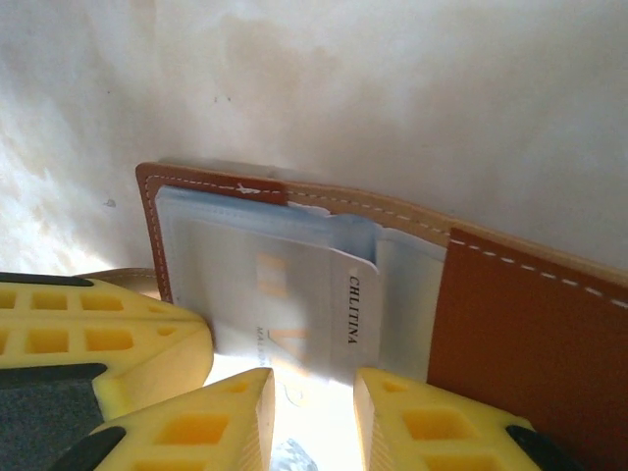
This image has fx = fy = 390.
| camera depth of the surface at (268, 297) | 9.9 cm |
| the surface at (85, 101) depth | 13.2 cm |
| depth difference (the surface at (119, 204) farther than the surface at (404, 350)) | 6.0 cm |
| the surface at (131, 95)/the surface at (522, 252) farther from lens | the surface at (131, 95) |
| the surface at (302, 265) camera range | 9.0 cm |
